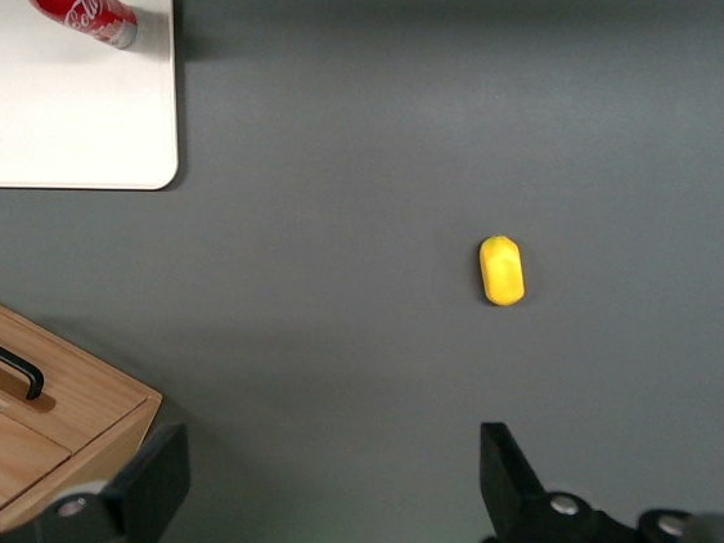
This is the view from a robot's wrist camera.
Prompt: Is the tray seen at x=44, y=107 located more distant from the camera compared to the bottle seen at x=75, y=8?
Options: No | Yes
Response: Yes

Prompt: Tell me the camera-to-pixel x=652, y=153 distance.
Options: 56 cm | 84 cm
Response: 56 cm

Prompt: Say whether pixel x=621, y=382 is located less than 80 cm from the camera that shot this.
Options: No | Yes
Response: Yes

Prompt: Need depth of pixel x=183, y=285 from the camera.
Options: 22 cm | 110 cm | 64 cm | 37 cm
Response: 64 cm

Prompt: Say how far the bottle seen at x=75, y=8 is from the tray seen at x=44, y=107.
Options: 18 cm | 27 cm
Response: 18 cm

